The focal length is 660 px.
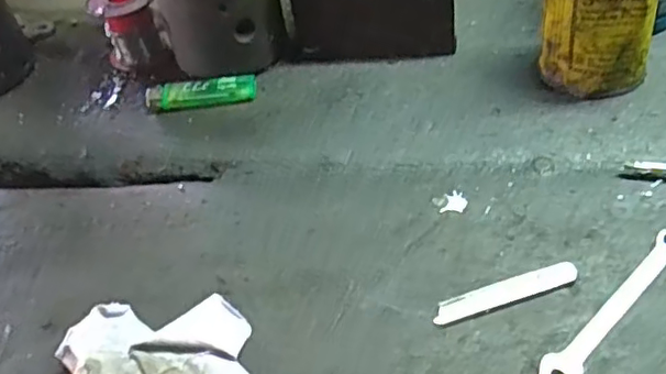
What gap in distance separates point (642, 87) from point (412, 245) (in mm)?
204

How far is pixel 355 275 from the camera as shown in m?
0.38

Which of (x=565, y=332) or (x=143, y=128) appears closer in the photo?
(x=565, y=332)

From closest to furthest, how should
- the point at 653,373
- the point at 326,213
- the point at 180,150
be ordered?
the point at 653,373
the point at 326,213
the point at 180,150

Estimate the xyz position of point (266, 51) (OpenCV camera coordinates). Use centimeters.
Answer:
(-5.0, -10.4, 50.2)

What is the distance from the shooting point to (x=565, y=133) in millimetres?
415

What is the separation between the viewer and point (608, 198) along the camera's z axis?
1.229ft

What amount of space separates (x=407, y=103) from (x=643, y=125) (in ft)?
0.52

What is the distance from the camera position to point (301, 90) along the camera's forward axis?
488 mm

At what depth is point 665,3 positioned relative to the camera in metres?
0.46

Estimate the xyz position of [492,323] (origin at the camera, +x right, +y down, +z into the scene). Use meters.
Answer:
(0.082, 0.070, 0.334)

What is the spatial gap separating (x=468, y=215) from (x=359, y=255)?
0.223ft

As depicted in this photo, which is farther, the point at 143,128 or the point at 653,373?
the point at 143,128

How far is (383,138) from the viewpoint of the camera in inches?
17.49

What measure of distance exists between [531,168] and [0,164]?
1.259 feet

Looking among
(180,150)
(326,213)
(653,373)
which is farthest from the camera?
(180,150)

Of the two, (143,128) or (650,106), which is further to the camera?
(143,128)

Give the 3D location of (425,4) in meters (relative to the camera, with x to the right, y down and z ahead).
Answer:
(0.067, -0.132, 0.467)

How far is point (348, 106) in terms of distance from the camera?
0.47m

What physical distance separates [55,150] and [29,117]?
0.05m

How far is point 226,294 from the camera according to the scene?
380mm

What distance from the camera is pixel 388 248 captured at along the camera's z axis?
0.38 meters

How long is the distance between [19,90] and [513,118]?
0.39 metres
